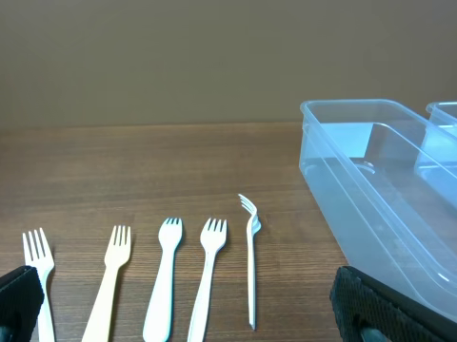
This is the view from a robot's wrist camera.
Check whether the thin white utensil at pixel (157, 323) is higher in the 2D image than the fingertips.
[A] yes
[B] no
B
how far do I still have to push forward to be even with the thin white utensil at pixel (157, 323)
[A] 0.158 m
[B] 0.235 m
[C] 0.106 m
C
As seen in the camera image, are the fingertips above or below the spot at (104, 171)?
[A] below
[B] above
A
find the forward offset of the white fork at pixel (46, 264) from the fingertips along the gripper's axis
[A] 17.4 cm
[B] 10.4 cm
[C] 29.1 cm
A
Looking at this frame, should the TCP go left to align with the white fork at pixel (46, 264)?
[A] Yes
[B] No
A
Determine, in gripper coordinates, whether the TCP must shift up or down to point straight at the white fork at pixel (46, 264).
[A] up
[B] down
B
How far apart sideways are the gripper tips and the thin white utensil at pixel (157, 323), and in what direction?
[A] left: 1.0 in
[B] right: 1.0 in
A
